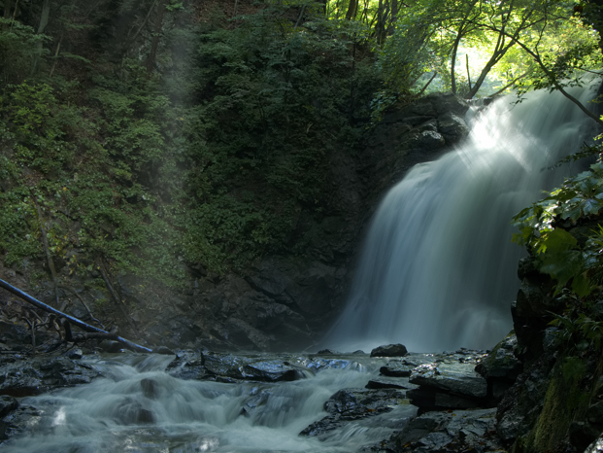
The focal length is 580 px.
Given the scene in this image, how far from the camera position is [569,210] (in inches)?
151

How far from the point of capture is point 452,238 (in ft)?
43.4

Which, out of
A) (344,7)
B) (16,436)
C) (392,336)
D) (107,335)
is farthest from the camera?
(344,7)

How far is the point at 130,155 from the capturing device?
15.2 metres

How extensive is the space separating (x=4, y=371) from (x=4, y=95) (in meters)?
8.11

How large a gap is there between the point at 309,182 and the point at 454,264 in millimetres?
5236

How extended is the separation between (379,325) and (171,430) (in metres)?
7.71

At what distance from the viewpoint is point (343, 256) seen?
1587 cm

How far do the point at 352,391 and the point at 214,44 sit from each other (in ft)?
42.9

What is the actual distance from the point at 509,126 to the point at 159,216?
9550 mm

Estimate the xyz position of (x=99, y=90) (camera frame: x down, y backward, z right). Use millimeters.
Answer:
(-3500, -15994, -5217)

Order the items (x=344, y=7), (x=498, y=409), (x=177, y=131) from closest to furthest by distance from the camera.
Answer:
(x=498, y=409) < (x=177, y=131) < (x=344, y=7)

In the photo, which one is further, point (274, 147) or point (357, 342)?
point (274, 147)

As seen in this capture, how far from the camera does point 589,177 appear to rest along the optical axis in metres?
3.93

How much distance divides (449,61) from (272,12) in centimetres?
1192

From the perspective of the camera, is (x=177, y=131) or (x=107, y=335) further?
(x=177, y=131)

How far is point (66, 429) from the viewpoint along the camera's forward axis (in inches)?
270

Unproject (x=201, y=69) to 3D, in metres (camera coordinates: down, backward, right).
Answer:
(-4.58, -17.74, -2.88)

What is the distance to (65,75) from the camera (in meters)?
16.2

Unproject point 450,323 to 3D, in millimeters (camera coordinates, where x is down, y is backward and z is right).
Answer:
(2158, -12544, 3325)

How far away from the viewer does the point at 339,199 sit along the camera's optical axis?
54.3 feet

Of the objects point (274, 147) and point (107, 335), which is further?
point (274, 147)

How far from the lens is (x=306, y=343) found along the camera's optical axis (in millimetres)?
14572
